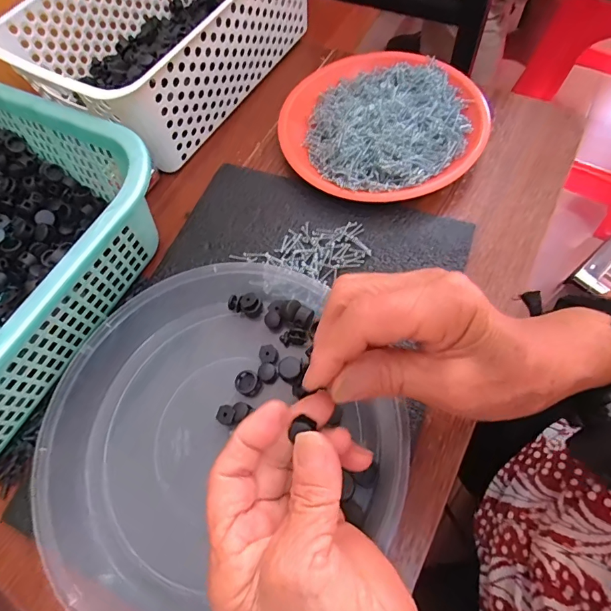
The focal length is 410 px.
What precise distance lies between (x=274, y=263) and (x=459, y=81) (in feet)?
0.858

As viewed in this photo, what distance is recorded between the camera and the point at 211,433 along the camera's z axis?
301 mm

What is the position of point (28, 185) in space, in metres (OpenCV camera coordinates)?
(-0.257, -0.112, 0.370)

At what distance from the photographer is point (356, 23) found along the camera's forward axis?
1013 millimetres

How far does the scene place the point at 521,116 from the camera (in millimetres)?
396

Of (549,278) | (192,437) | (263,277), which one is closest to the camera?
(192,437)

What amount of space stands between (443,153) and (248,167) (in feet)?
0.604

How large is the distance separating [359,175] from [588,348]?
225mm

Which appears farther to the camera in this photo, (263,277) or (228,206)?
(228,206)

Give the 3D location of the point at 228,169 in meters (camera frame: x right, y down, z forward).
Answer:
(-0.075, -0.134, 0.390)

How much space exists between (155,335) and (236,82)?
27.6 centimetres

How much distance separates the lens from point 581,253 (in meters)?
0.920

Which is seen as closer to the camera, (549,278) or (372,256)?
(372,256)

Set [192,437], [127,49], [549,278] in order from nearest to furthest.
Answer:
[192,437]
[127,49]
[549,278]

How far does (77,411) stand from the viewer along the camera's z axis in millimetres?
290

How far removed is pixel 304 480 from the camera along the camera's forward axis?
0.196 meters

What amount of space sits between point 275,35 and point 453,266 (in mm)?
317

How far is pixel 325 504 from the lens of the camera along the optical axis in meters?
0.188

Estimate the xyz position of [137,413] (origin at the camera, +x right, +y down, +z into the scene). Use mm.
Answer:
(-123, 77, 305)

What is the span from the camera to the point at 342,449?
0.206 meters

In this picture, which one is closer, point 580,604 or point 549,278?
point 580,604

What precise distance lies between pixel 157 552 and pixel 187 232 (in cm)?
23.4

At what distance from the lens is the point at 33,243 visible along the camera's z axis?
1.193 feet
